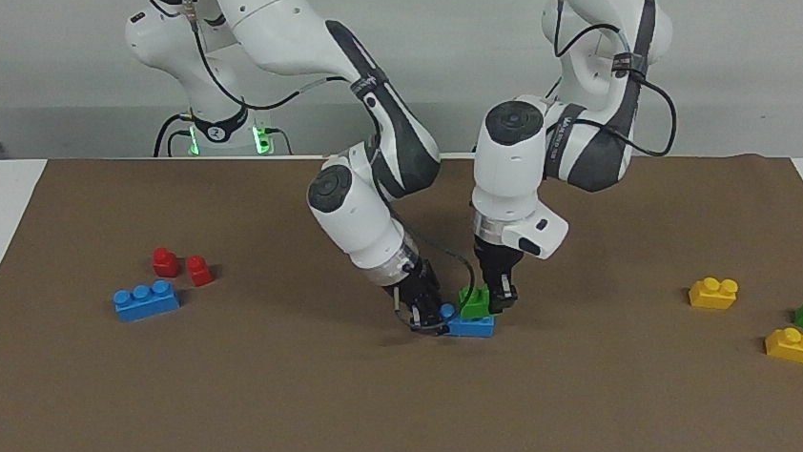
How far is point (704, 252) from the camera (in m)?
1.108
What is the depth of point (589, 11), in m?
0.769
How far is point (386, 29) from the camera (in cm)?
168.7
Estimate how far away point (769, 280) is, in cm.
107.5
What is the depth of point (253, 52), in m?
0.780
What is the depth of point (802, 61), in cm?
184.8
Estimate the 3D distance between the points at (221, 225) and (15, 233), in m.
0.381
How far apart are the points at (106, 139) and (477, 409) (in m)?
1.658
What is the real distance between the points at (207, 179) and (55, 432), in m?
0.549
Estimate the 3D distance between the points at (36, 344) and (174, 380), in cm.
24.6
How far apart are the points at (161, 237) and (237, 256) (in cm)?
15.7
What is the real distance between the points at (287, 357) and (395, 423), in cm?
21.2
